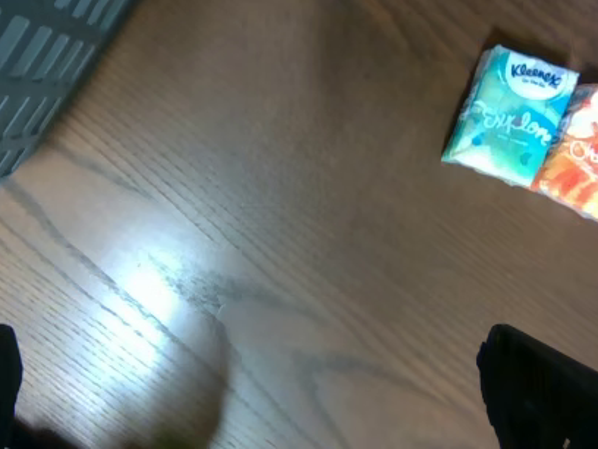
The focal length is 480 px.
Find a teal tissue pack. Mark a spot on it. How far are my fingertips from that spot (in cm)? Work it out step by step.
Where the fingertips would meet: at (240, 354), depth ~ 9.5 cm
Teal tissue pack: at (503, 135), depth ~ 28.3 cm
Ahead = object depth - fingertip depth = 28.3 - 9.5 = 18.8 cm
Right of the fingertips ~ 15.5 cm
Down from the fingertips ~ -6.4 cm
Total distance = sqrt(ahead**2 + right**2 + down**2) = sqrt(18.8**2 + 15.5**2 + (-6.4)**2) = 25.2 cm
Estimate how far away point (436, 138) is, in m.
0.316
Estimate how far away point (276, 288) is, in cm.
33.4
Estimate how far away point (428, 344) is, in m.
0.331
